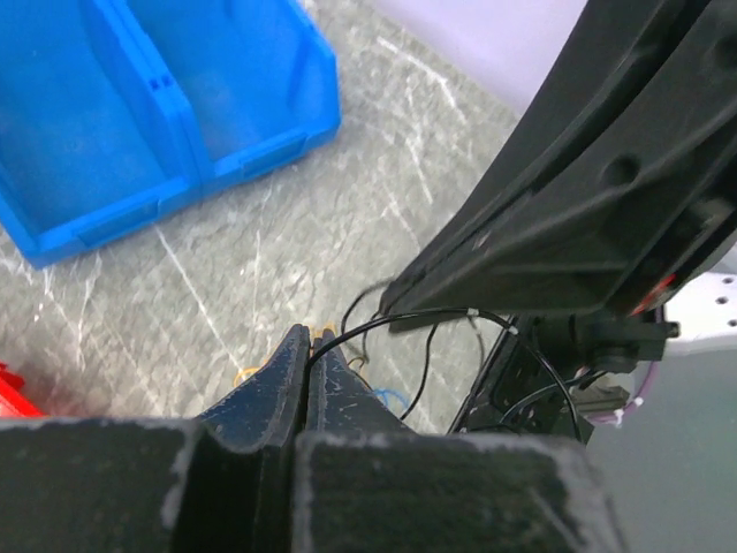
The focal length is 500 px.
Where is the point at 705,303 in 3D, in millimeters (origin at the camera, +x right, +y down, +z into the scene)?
(260, 21, 398)

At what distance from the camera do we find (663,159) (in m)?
0.129

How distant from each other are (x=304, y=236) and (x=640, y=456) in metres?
0.420

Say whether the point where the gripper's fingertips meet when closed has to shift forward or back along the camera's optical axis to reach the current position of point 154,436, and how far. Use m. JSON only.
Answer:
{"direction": "back", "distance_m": 0.115}

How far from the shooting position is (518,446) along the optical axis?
0.112 feet

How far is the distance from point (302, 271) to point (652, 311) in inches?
11.98

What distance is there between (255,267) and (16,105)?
0.277m

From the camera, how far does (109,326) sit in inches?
16.51

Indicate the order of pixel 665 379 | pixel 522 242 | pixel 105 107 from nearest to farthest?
pixel 522 242
pixel 105 107
pixel 665 379

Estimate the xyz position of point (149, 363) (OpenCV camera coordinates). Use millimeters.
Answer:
(-191, 76, 420)

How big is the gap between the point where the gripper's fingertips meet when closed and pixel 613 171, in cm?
9.5

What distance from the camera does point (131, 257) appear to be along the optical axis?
444 millimetres

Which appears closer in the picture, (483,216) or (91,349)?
(483,216)

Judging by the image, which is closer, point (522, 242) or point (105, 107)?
point (522, 242)

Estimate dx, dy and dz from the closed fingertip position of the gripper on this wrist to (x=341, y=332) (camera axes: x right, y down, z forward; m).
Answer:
(-0.011, 0.036, 0.334)

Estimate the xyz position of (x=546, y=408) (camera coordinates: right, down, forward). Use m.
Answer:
(0.179, 0.133, 0.512)

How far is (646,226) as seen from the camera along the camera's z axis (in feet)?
0.511

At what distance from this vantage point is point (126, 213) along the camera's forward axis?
0.402 metres

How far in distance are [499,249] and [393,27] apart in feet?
1.877

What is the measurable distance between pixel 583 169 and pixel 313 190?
404 millimetres

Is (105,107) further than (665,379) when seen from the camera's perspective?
No

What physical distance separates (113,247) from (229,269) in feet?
0.351

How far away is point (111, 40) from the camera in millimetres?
408

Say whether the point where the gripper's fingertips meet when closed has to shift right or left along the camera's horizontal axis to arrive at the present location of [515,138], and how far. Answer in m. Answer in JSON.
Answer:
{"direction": "right", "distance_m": 0.061}

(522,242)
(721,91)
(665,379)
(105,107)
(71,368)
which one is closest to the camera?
(721,91)

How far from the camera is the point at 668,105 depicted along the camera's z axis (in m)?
0.128

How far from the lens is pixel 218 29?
0.547 meters
